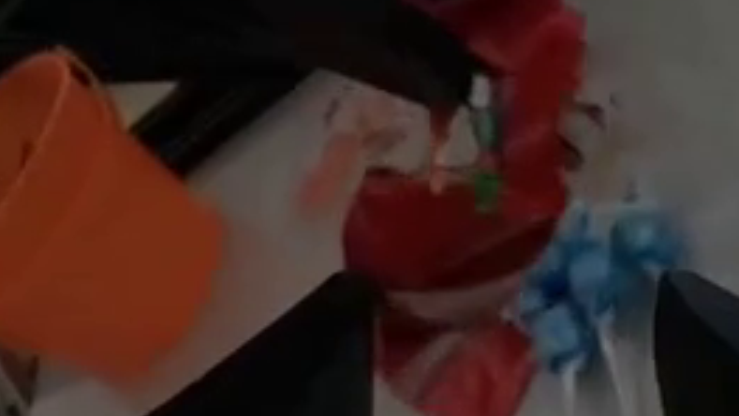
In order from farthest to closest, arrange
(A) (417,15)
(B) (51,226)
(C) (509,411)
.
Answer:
(B) (51,226) → (C) (509,411) → (A) (417,15)

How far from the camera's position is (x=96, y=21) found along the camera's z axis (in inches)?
5.63

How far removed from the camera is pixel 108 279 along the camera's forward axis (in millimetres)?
436

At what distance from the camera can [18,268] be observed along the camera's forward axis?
40.7 centimetres

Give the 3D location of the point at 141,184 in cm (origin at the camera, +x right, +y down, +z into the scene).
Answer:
(-10.8, -1.2, 44.5)

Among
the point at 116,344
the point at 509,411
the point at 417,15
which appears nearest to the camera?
the point at 417,15

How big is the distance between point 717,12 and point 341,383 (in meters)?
0.310

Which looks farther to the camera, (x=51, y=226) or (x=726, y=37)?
(x=51, y=226)

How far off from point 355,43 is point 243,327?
34.9 centimetres

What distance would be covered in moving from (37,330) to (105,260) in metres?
0.044

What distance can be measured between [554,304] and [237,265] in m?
0.214

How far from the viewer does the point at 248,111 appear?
21.57 inches

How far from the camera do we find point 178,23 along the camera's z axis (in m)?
0.137

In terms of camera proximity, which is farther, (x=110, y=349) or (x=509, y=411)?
(x=110, y=349)

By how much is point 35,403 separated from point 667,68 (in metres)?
0.399

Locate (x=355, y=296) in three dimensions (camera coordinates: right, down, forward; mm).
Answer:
(-1, 9, 99)

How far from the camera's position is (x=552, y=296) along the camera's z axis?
1.032ft

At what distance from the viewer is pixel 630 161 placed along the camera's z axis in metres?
0.336

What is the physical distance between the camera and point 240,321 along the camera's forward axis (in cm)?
45.4

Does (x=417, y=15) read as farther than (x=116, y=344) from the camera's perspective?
No

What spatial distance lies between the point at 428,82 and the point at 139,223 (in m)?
0.345

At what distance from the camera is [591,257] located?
311 millimetres

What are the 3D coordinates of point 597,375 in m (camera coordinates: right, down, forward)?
(0.076, 0.055, 0.301)
